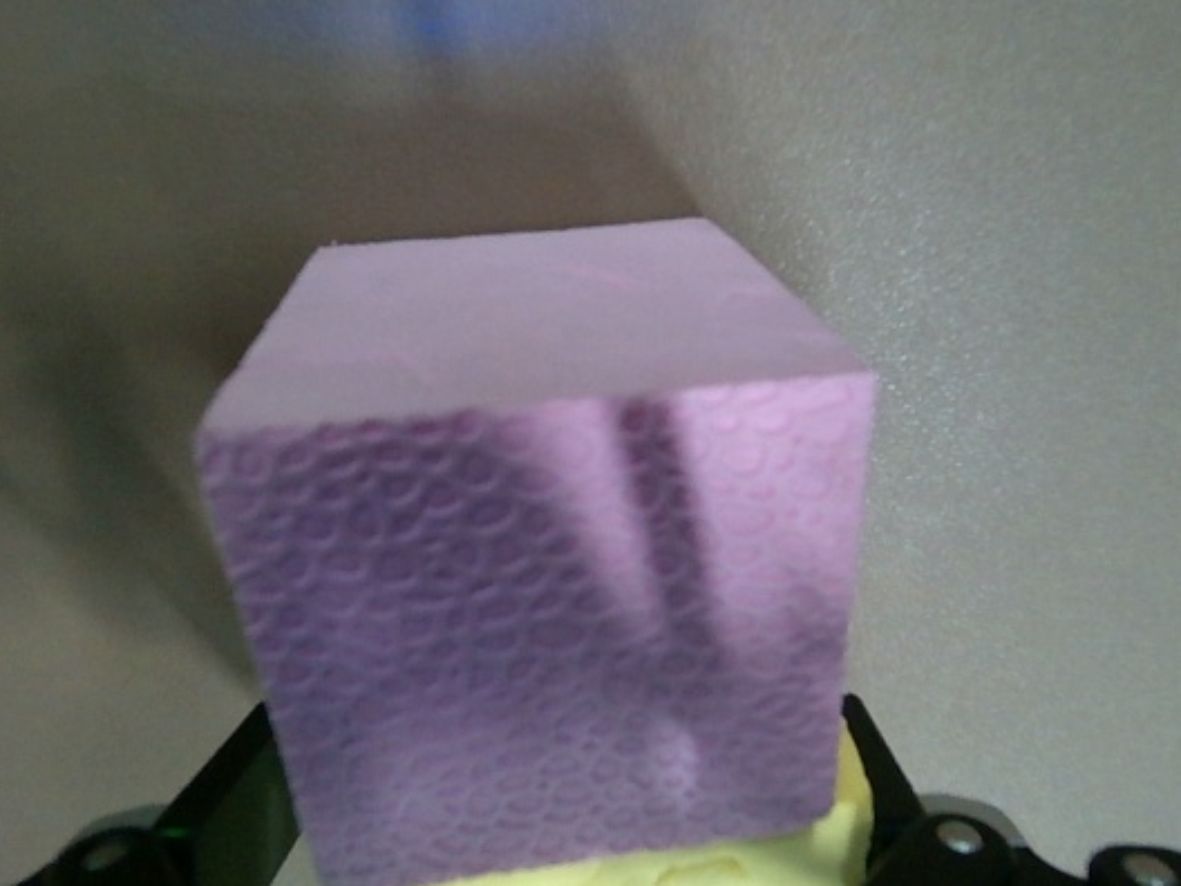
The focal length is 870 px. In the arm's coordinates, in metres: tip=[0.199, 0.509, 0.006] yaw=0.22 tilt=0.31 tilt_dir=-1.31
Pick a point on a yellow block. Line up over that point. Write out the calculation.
Yellow block: pixel (618, 884)
Spot straight below the gripper: (565, 667)
Error right in the picture ≈ 0.009 m
Error up in the picture ≈ 0.019 m (as if seen from straight overhead; perspective puts the point's pixel below the landing spot)
Picture right, in the arm's axes = (cos(yaw), sin(yaw)) = (cos(0.22), sin(0.22)) = (0.976, 0.218)
Picture up, in the arm's axes = (-sin(yaw), cos(yaw)) = (-0.218, 0.976)
Move = error right * picture right + error up * picture up = 0.009 * (0.976, 0.218) + 0.019 * (-0.218, 0.976) = (0.005, 0.021) m
Goal = tip + move = (0.199, 0.509) + (0.005, 0.021) = (0.204, 0.530) m
Length of the move = sqrt(0.005^2 + 0.021^2) = 0.022 m
Already lined up (within 0.02 m)? 0.022 >= 0.02, so no
